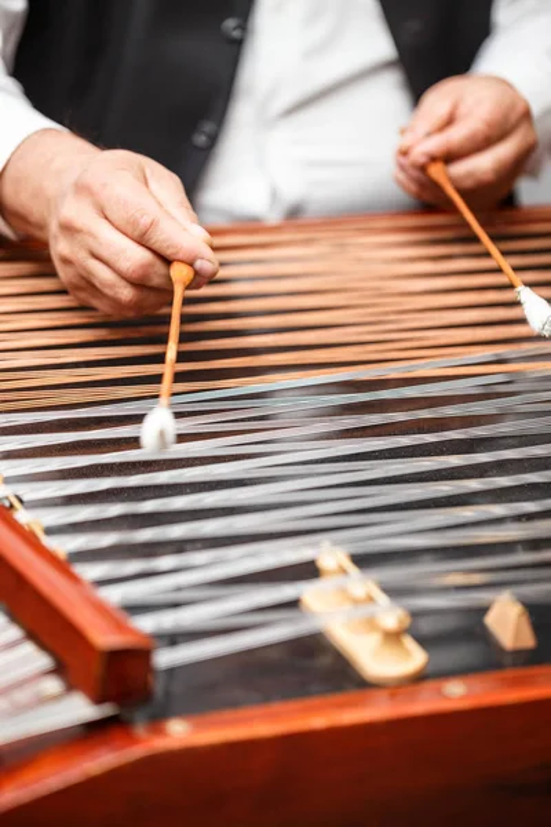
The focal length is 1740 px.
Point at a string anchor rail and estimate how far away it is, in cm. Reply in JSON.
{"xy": [371, 633], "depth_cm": 101.0}
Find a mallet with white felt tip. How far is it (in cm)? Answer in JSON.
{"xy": [161, 411], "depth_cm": 108.5}
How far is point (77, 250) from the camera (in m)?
1.407
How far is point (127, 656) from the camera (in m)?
0.944
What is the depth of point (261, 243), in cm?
157.8
